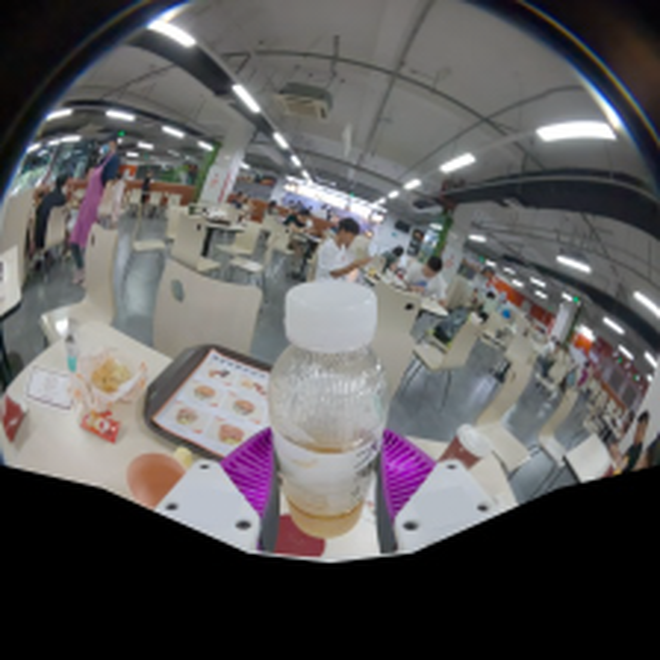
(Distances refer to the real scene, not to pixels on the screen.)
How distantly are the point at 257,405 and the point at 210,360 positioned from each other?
0.547 ft

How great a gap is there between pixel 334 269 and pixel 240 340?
1.851 meters

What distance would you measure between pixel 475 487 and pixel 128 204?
24.717 ft

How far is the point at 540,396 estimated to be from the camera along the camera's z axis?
3.886m

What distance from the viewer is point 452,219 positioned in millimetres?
6161

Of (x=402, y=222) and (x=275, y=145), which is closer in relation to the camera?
(x=275, y=145)

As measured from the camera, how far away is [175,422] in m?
0.359

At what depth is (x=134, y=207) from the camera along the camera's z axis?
4612mm

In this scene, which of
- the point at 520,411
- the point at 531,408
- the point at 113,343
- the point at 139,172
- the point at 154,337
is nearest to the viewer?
the point at 113,343

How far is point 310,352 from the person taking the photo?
9.3 centimetres

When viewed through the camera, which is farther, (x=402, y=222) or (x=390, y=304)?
(x=402, y=222)

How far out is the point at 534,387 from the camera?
13.834 feet

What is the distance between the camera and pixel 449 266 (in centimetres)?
655.0

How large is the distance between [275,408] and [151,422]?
37.5cm

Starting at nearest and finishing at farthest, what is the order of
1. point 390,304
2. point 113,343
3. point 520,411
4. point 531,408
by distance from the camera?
point 113,343
point 390,304
point 520,411
point 531,408

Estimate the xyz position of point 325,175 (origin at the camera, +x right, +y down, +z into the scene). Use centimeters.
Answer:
(-14.6, -471.1, 689.8)

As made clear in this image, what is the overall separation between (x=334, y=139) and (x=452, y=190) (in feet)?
10.486

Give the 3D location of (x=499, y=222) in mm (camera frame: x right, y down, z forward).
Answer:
(4883, -3080, 5758)

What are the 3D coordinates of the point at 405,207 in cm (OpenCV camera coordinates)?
(236.8, -384.5, 729.0)

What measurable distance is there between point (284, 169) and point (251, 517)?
8.393 metres

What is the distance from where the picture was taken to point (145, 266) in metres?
2.949

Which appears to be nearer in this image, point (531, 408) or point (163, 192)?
point (531, 408)

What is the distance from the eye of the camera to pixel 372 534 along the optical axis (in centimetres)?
29.9
